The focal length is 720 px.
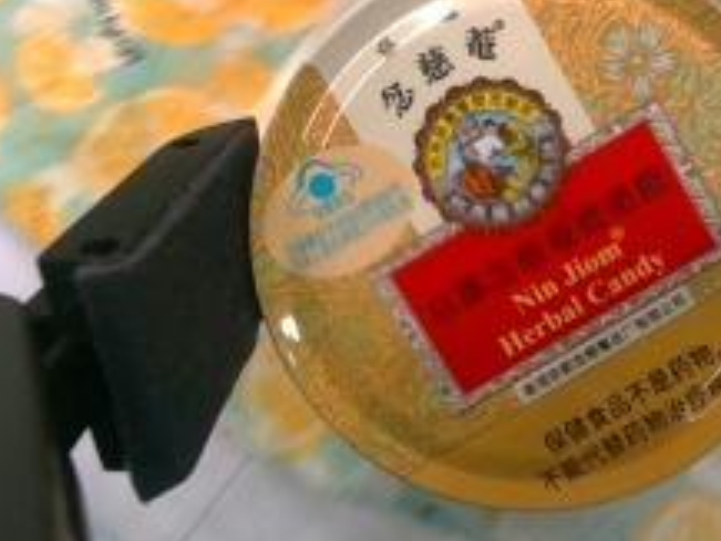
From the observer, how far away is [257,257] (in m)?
0.082

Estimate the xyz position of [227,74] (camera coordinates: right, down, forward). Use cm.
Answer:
(-4.6, -6.9, 26.1)

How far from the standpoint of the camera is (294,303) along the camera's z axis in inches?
3.19

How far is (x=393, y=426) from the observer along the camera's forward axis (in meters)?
0.080

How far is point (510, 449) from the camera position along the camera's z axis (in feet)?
0.260

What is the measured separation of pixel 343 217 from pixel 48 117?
20.8 cm

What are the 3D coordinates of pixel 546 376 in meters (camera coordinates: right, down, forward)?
(0.020, 0.012, 0.078)

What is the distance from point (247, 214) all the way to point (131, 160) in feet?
0.557

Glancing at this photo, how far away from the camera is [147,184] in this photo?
0.271ft

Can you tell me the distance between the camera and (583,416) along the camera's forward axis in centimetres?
7.8

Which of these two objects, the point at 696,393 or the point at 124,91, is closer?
the point at 696,393

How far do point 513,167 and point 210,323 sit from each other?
37mm

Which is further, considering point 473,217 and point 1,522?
point 473,217

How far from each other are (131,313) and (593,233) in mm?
46

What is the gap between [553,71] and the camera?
0.247 feet

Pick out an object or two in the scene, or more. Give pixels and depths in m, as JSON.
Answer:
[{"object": "round candy tin", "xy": [536, 224], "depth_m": 0.076}]

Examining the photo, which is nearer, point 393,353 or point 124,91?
point 393,353

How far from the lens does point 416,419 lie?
7.9 cm
